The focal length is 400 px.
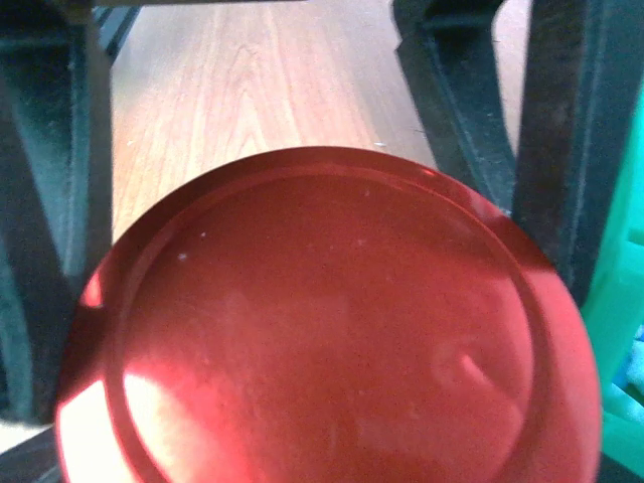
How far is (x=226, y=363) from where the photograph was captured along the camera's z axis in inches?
1.79

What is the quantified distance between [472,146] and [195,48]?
1.224 ft

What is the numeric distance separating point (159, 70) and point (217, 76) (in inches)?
2.21

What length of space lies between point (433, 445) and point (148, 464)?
3.0cm

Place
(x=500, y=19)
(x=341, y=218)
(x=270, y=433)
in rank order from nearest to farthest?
(x=270, y=433) → (x=341, y=218) → (x=500, y=19)

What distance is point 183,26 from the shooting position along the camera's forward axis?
0.406 m

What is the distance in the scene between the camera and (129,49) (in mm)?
373

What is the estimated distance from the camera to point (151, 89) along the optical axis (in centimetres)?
32.5

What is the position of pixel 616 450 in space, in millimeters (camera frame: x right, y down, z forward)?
(75, 54, 100)

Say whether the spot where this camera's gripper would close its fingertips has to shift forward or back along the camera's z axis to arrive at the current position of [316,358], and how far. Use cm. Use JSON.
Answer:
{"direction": "back", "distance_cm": 4.9}

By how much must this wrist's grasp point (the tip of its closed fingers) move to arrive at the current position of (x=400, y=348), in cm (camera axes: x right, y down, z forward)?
(0.8, -2.1, -4.7)

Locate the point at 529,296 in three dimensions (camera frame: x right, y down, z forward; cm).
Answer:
(2.7, 0.7, 5.2)

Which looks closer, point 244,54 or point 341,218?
point 341,218

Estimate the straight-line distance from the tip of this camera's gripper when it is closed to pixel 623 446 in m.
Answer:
0.078

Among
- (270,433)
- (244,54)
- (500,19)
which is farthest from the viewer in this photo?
(500,19)

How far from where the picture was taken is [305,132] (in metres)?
0.281

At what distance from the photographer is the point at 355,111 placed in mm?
298

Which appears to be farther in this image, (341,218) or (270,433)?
(341,218)

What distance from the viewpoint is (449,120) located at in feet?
0.255

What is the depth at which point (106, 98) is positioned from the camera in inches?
2.99

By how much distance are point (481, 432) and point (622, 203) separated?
0.360 feet

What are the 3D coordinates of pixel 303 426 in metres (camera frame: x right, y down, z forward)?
(-0.002, 0.020, 0.042)

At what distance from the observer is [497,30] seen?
1.284 ft

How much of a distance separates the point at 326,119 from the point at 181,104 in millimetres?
117

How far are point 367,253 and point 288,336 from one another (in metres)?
0.020

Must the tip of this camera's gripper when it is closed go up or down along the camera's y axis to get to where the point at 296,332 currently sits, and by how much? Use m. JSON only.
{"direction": "up", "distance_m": 0.023}

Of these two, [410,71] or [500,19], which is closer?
[410,71]
